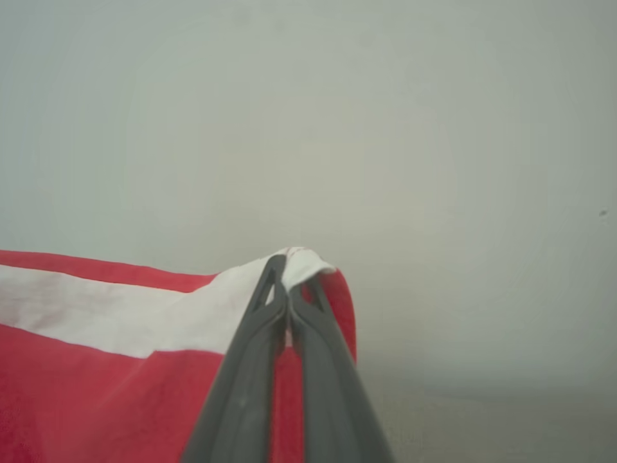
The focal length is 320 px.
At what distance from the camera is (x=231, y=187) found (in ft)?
1.603

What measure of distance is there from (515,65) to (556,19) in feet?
0.165

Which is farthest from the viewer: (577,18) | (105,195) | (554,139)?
(105,195)

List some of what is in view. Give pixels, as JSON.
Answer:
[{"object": "garment", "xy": [51, 360]}]

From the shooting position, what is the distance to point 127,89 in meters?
0.468

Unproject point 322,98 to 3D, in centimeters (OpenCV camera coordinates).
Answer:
(1.7, -16.7, 40.9)

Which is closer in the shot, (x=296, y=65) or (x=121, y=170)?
(x=296, y=65)

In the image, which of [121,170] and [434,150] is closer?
[434,150]

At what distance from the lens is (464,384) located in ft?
1.693

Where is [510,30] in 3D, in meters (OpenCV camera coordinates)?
(0.209, -0.208, 0.338)

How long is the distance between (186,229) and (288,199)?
19.7cm

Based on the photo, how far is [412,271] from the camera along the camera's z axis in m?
0.468

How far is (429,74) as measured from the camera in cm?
37.3

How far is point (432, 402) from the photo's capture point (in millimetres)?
362

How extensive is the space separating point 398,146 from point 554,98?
0.556 ft

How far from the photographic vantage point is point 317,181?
17.84 inches

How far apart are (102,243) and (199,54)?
1.319 feet

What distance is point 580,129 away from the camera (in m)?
0.354
